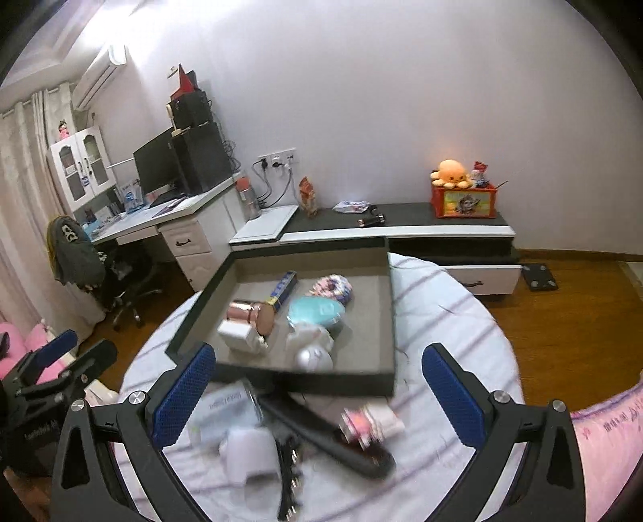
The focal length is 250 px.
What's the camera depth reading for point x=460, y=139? 39.6in
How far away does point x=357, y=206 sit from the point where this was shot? 51.8in
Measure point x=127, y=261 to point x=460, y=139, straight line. 93.1in
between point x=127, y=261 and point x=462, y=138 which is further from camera point x=127, y=261
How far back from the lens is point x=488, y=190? 36.9in
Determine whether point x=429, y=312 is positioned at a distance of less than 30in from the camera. yes
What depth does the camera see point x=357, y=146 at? 46.9in
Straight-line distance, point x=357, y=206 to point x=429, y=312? 43.5in
